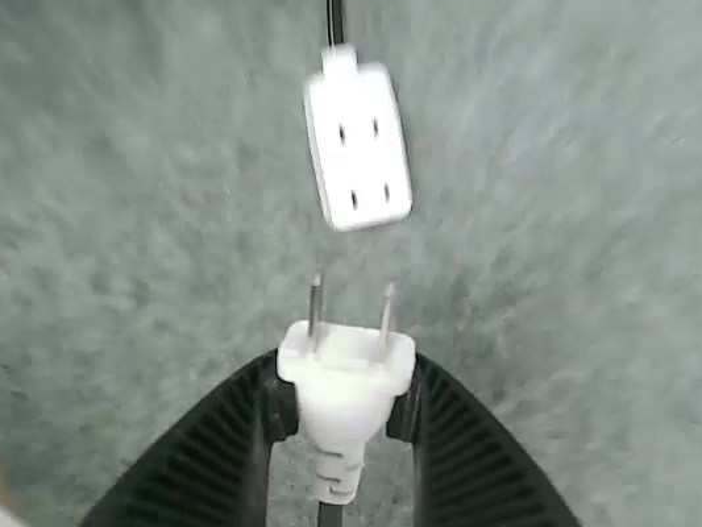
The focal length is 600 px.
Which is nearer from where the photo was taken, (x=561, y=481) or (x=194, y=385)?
(x=194, y=385)

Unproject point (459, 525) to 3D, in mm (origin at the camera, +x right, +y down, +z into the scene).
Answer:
(15, 37, 85)

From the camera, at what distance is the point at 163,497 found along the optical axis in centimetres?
8.6

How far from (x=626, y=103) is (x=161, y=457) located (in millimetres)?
243

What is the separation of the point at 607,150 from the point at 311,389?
20.0 centimetres

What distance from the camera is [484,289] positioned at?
261mm

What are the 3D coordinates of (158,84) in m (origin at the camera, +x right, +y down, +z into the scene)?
(-0.067, -0.062, 0.210)

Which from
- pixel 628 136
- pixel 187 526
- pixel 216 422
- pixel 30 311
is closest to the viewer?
pixel 187 526

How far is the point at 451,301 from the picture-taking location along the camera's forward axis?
0.258 m

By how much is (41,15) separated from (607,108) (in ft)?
0.720

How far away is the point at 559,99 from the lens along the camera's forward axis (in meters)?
0.251

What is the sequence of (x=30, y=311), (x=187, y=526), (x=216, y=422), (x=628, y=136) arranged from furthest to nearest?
(x=628, y=136) → (x=30, y=311) → (x=216, y=422) → (x=187, y=526)

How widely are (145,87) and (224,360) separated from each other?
0.105m

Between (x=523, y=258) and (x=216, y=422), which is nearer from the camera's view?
(x=216, y=422)

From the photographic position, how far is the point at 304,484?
0.842ft

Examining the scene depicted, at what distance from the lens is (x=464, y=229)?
0.254 meters

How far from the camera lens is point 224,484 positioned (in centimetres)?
9.2

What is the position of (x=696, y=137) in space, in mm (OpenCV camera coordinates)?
(157, -57, 271)

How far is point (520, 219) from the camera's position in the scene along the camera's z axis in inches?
10.19

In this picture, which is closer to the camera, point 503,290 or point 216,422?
point 216,422

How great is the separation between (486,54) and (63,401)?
0.688ft

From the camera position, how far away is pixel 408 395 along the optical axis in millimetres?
120

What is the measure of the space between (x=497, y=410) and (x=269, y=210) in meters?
0.141
